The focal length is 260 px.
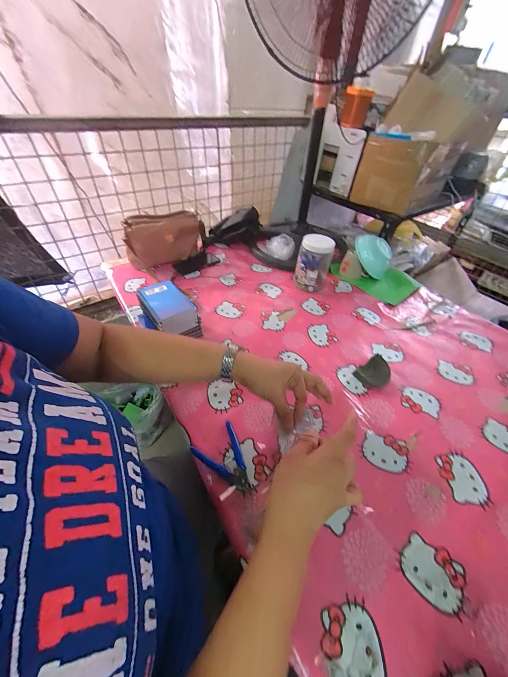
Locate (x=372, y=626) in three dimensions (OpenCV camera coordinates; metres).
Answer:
(0.148, 0.361, 0.321)

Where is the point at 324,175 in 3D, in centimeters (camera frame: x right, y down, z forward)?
(30.8, -71.5, 112.1)

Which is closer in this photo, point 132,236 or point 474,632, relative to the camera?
point 474,632

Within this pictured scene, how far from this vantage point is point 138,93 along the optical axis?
1242mm

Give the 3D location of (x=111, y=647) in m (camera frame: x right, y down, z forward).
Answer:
(-0.079, 0.172, 0.142)

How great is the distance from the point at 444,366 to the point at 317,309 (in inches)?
13.76

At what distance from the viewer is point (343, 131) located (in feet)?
3.196

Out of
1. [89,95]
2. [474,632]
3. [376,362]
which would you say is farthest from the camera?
[89,95]

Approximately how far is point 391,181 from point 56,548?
1138 mm

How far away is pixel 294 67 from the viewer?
64.3cm

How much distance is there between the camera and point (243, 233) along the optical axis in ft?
3.493

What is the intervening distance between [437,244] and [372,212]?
70.6 centimetres

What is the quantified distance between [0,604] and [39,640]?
2.6cm

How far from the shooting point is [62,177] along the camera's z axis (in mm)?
754

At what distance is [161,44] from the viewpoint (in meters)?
1.243

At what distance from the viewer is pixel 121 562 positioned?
6.72 inches

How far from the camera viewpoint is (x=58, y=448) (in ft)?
0.624

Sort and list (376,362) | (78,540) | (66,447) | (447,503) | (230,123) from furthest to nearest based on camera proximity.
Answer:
(230,123) > (376,362) > (447,503) > (66,447) > (78,540)

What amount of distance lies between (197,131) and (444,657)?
1283 millimetres

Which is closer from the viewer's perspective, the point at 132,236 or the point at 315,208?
the point at 132,236

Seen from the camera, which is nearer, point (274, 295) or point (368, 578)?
point (368, 578)

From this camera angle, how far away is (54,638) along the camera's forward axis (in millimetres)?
126

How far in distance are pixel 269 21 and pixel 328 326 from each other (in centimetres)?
79.0
